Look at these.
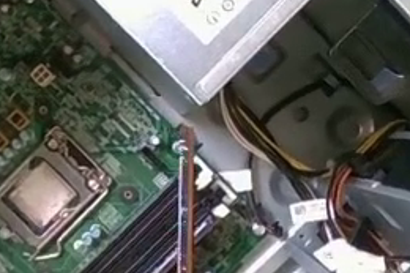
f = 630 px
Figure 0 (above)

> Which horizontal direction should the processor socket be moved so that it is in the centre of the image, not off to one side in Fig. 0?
Right.
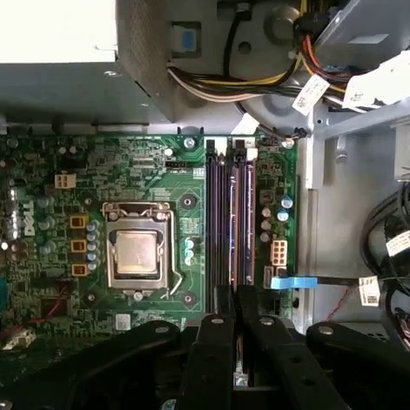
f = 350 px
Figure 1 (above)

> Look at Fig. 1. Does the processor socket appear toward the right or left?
Left.
